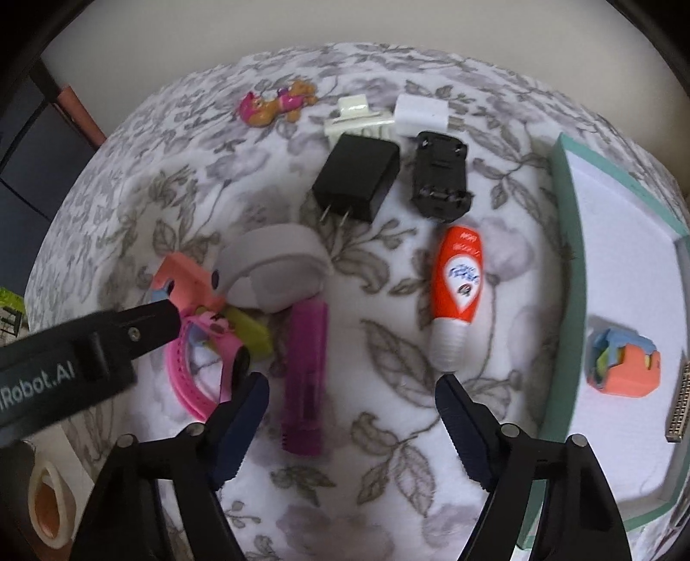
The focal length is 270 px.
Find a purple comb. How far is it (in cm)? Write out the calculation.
Location: (306, 380)
Edges: (284, 375), (325, 377)
Span in the image = √((325 - 284)² + (377 - 375)²) = 41 px
True span ≈ 2.1 cm
Depth = focal length × true span / span in the image = 270 × 2.1 / 41 = 13.8 cm
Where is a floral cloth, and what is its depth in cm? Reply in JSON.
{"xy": [380, 474], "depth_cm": 11.5}
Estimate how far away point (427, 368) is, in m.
0.129
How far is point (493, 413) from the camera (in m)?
0.117
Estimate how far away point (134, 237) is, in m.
0.192
